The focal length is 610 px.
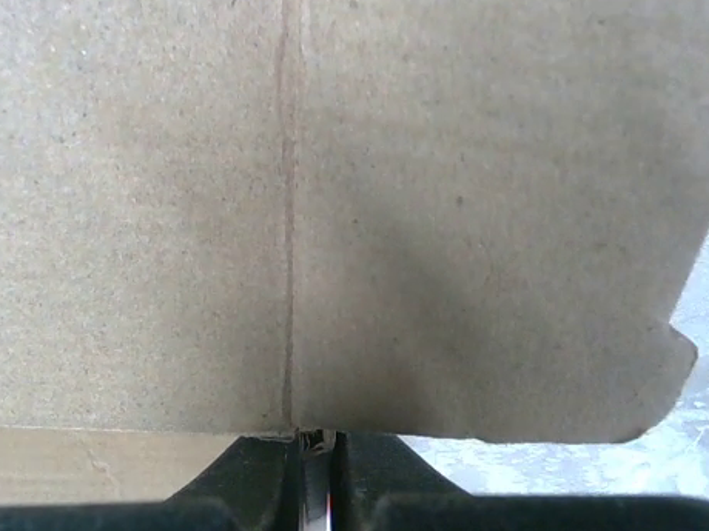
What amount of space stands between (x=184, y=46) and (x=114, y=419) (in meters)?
0.056

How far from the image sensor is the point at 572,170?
87mm

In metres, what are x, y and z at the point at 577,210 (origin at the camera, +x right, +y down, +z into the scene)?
(0.032, -0.008, 0.088)

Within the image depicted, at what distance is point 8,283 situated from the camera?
8.3 cm

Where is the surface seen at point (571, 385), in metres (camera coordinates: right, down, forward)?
(0.035, 0.020, 0.099)

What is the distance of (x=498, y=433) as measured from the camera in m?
0.099

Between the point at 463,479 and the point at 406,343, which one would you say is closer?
the point at 406,343

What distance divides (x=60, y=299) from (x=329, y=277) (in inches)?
1.51

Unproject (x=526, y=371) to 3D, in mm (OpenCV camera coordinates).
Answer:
(27, 17, 97)

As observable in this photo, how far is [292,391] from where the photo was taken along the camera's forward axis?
0.299 feet

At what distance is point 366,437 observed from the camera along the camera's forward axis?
0.310ft

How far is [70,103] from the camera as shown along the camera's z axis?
0.077m

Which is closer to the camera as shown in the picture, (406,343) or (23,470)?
(406,343)

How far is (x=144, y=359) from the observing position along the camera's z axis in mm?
87

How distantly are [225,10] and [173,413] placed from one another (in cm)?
5.7

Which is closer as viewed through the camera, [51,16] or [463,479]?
[51,16]

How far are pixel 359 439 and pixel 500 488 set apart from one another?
0.063 m

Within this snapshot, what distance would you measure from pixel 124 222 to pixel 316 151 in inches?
1.10

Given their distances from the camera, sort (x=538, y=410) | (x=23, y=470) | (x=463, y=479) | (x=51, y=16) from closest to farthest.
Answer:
(x=51, y=16) → (x=538, y=410) → (x=23, y=470) → (x=463, y=479)

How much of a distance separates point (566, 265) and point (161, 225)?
5.9cm

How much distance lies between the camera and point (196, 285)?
8.4 cm

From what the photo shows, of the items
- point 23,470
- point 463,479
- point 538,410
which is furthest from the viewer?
point 463,479

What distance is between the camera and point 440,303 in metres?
0.090
